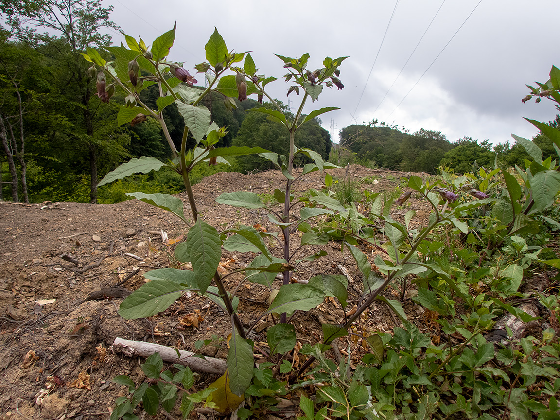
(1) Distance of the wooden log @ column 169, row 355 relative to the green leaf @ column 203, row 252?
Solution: 0.38 meters
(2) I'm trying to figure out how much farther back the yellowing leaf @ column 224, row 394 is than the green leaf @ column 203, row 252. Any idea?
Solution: 0.11 meters
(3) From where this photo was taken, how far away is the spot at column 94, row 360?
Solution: 0.74 meters
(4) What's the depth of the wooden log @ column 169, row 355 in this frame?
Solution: 0.72 meters
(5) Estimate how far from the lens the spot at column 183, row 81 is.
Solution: 0.61 meters
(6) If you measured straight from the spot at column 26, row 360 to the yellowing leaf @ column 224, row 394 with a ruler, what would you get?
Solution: 0.54 meters
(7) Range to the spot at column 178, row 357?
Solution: 0.71 meters
